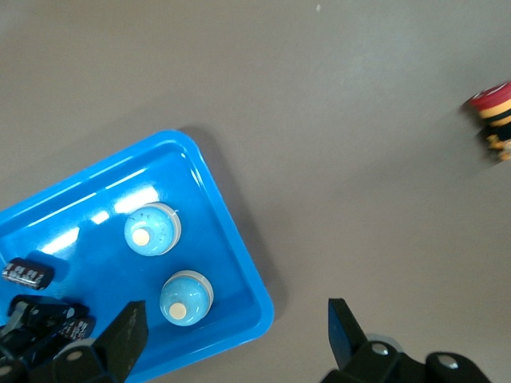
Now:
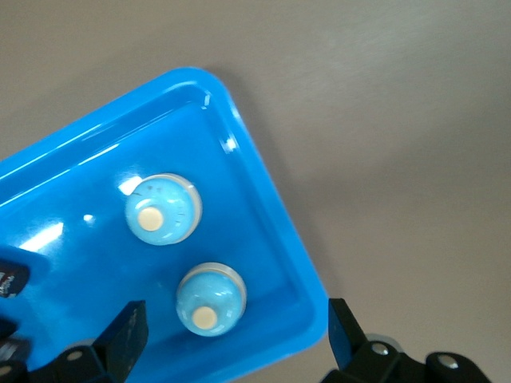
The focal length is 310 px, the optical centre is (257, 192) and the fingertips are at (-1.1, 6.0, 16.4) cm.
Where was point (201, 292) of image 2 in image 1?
[177, 292]
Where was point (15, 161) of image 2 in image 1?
[48, 192]
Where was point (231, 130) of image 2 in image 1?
[200, 174]
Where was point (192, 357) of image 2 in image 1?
[171, 342]
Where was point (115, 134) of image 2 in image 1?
[118, 174]
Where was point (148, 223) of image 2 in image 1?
[139, 240]
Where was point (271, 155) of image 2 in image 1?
[233, 191]
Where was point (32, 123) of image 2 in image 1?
[60, 163]
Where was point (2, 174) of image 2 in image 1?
[38, 201]
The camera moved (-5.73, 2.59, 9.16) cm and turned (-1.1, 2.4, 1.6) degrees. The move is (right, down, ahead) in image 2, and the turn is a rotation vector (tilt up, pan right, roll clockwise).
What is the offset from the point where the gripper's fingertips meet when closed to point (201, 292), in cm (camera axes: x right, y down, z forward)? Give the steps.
In image 1: (177, 292)
Lens distortion: small
Corrected for the turn = (177, 292) rotated by (1.1, -2.4, -1.6) degrees = (166, 289)
Parallax in x = 166 - 201 = -35 px
Pixels from centre = 166 - 257 = -91 px
Depth = (focal length × move right - pixels from centre × move ahead) / parallax = (310 × (-5.73) - (-91) × 9.16) / (-35) = (-1776.3 - (-833.56)) / (-35) = -942.74 / (-35) = 26.9 cm
Right of the camera = (x - centre x) × depth / focal length = (201 - 257) × 26.9 / 310 = -4.9 cm
Down from the camera = (y - centre y) × depth / focal length = (292 - 192) × 26.9 / 310 = 8.7 cm
Offset = (right, down, depth) - fingertips = (-4.9, 8.7, 26.9) - (-1.1, 6.0, 16.4) = (-3.8, 2.7, 10.5) cm
Is that point where the fingertips would close? no
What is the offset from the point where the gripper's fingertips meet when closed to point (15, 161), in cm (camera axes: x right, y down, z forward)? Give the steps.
In image 1: (48, 192)
Lens distortion: small
Corrected for the turn = (48, 192) rotated by (1.1, -2.4, -1.6) degrees = (29, 192)
Parallax in y = 192 - 161 = 31 px
Pixels from centre = 192 - 192 = 0 px
Depth = (focal length × move down - pixels from centre × move ahead) / parallax = (310 × 2.59 - 0 × 9.16) / 31 = (802.9 - 0) / 31 = 802.9 / 31 = 25.9 cm
Right of the camera ≈ -20.5 cm
Down from the camera ≈ -2.6 cm
Offset = (right, down, depth) - fingertips = (-20.5, -2.6, 25.9) - (-1.1, 6.0, 16.4) = (-19.4, -8.6, 9.5) cm
Is that point where the fingertips would close? no
